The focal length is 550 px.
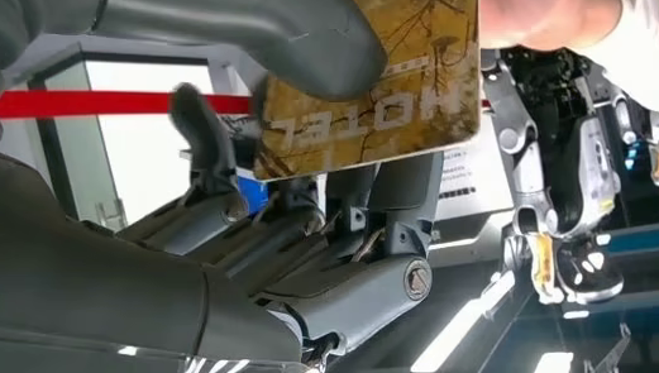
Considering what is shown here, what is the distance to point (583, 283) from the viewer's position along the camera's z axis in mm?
1844

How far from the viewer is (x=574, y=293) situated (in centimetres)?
185.5

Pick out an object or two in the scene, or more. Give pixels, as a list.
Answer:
- card (431,37)

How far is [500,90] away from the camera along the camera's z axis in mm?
1782

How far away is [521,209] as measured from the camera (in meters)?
1.72
